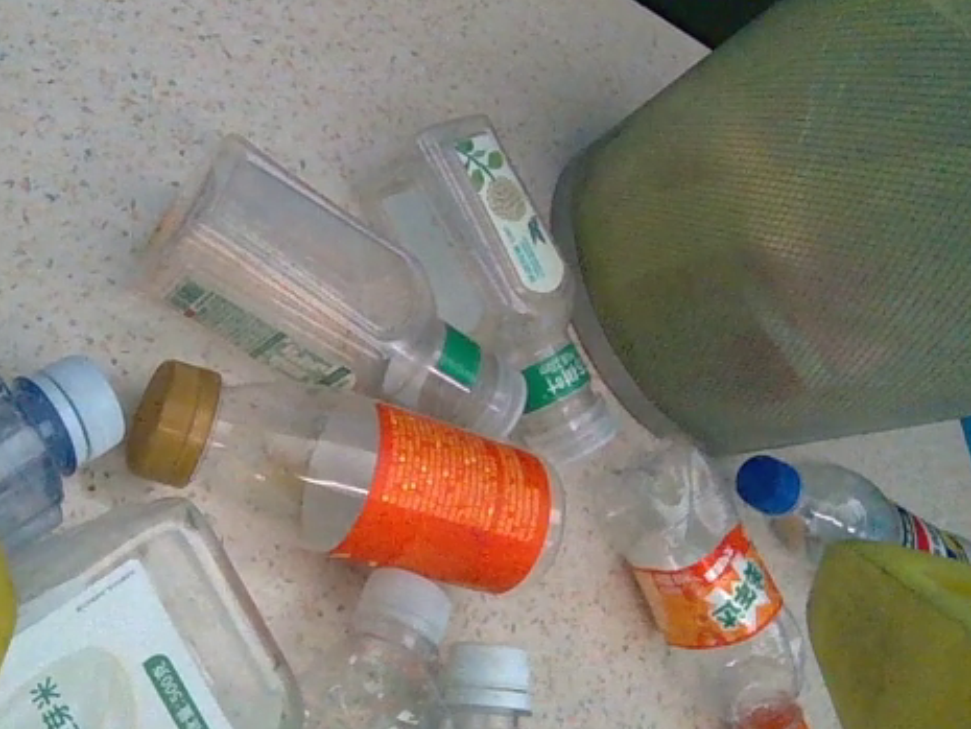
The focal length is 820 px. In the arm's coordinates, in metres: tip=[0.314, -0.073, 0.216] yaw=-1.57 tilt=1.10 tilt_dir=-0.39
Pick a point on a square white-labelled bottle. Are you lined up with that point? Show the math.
Square white-labelled bottle: at (126, 669)
Going straight down, the gripper lands at: (45, 651)
Gap right in the image ≈ 0.022 m
Gap up in the image ≈ -0.003 m
Image right, in the arm's axes = (cos(yaw), sin(yaw)) = (cos(-1.57), sin(-1.57)) = (0.001, -1.000)
Image up, in the arm's axes = (-sin(yaw), cos(yaw)) = (1.000, 0.001)
Move = gap right · image right + gap up · image up = 0.022 · (0.001, -1.000) + (-0.003) · (1.000, 0.001) = (-0.003, -0.022) m
Target = tip + move = (0.314, -0.073) + (-0.003, -0.022) = (0.311, -0.095) m
Distance to move = √((-0.003)² + (-0.022)²) = 0.022 m
Lined up (within 0.02 m)? 0.022 ≥ 0.02, so no
